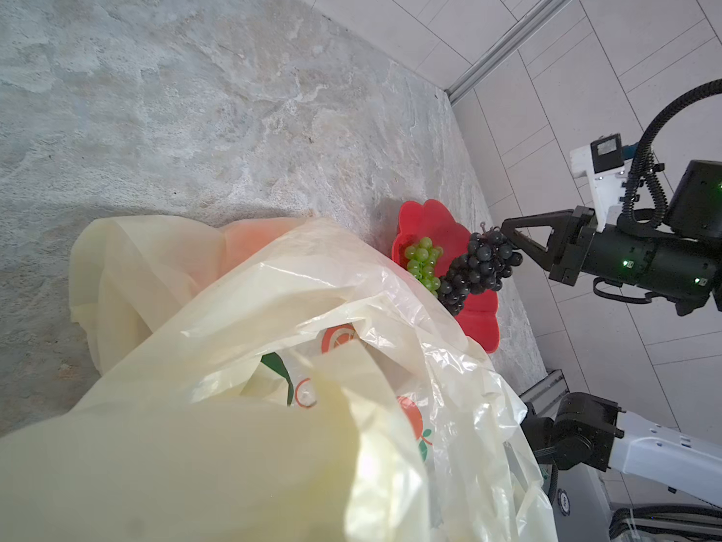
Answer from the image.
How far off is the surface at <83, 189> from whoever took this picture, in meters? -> 0.264 meters
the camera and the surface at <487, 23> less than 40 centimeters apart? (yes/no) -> no
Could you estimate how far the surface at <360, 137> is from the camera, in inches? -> 21.2 inches
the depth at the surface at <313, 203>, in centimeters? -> 42.1 centimeters
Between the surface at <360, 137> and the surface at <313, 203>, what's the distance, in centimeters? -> 18.0 centimeters
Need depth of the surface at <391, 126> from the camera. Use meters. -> 0.615 meters
